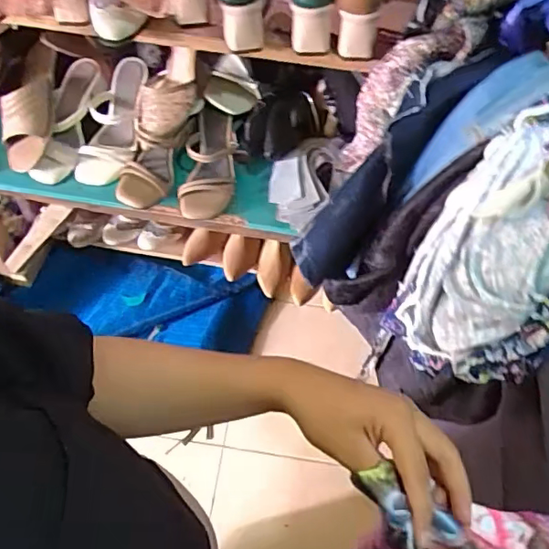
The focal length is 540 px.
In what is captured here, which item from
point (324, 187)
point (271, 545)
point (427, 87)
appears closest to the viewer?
point (427, 87)

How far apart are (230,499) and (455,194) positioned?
3.274 ft

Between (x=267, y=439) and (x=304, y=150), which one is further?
(x=267, y=439)

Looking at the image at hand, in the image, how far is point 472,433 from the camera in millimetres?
736

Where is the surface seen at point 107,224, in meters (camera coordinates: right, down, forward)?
(-0.399, -0.121, 1.284)

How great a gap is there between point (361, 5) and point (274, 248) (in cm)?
62.7

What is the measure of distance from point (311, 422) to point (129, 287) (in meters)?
1.169

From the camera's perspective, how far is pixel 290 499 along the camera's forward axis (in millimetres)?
1268

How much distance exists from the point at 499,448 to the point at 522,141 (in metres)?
0.433

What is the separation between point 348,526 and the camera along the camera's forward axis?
1.216 meters

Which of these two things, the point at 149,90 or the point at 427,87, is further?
the point at 149,90

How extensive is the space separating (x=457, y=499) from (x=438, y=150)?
0.347 metres

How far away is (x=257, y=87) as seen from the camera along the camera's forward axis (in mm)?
922

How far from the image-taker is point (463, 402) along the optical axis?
2.428 ft

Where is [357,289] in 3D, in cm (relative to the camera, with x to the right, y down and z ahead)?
(10.1, 1.7, 66.3)

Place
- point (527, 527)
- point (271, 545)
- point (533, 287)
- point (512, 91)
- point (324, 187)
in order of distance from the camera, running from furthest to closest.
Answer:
point (271, 545)
point (324, 187)
point (512, 91)
point (533, 287)
point (527, 527)

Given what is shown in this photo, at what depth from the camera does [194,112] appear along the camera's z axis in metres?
0.900

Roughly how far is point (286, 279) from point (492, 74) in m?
0.781

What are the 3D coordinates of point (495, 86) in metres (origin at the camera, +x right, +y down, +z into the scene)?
(0.212, -0.181, 0.515)

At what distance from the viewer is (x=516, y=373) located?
0.517 metres

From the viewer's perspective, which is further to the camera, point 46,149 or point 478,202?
point 46,149

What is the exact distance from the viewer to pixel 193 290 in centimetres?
143.9

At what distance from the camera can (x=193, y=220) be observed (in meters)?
0.907
